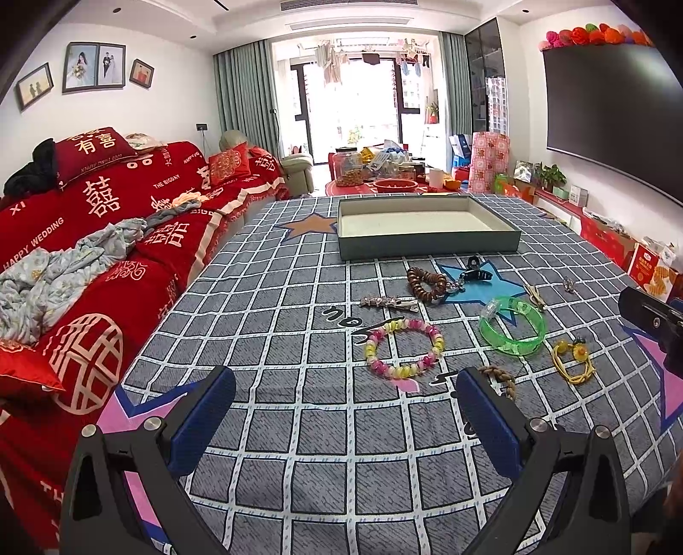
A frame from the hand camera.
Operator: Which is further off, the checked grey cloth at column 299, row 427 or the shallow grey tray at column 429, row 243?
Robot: The shallow grey tray
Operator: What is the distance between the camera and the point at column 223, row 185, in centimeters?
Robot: About 185.6 centimeters
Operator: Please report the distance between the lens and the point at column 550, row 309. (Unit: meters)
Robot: About 0.239 meters
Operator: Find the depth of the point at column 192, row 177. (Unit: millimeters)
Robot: About 1747 millimeters
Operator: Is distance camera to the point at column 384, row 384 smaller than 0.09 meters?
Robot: No
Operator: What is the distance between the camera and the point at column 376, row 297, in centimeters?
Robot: About 28.4 centimeters
